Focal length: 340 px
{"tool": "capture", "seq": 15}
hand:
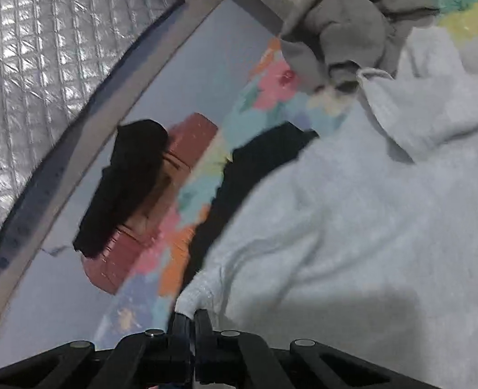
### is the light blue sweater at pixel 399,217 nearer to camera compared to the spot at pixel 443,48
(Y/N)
Y

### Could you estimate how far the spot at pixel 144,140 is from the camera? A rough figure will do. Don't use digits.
Twenty-seven inches

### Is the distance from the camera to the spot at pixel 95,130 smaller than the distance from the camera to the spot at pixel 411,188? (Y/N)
N

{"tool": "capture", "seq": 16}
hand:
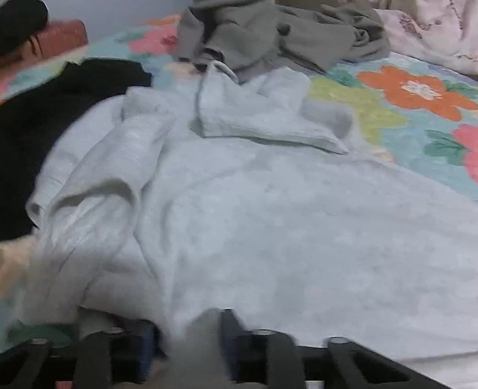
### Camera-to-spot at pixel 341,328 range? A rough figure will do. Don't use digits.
Seven inches

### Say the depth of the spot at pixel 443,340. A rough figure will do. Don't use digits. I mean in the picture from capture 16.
Six inches

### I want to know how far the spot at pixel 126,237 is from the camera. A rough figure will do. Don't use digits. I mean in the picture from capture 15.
Twenty-five inches

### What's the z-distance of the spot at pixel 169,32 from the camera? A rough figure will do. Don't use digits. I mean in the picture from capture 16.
Twenty-five inches

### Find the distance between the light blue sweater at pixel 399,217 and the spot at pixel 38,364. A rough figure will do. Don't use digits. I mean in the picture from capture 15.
Eight inches

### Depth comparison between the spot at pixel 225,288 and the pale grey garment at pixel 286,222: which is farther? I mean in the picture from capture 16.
The pale grey garment at pixel 286,222

